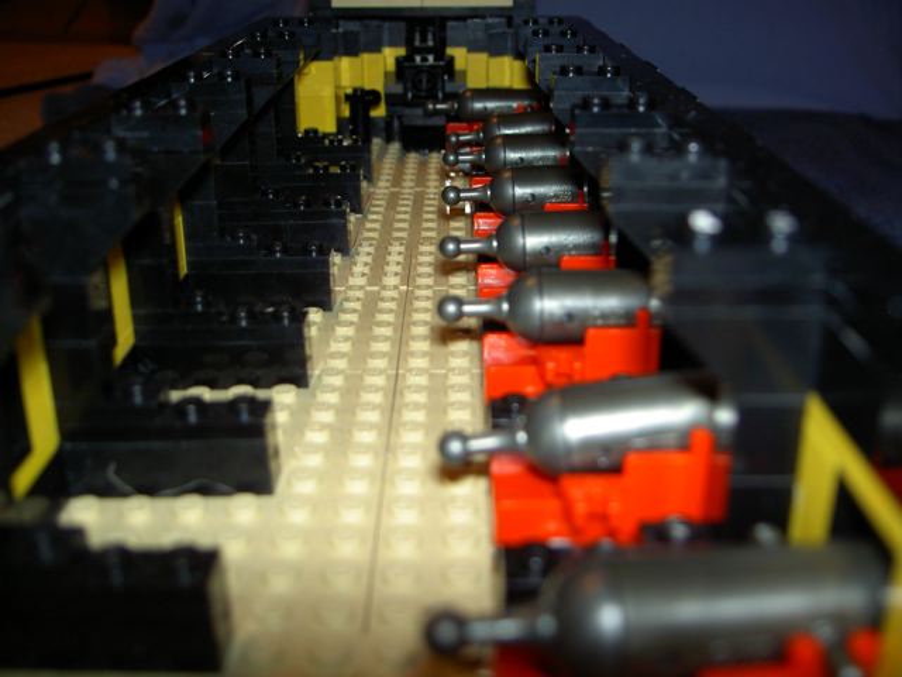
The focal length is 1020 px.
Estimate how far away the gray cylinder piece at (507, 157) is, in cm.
27.3
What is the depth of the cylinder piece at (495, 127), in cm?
31.0
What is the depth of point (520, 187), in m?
0.230
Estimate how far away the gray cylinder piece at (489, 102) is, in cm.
34.7
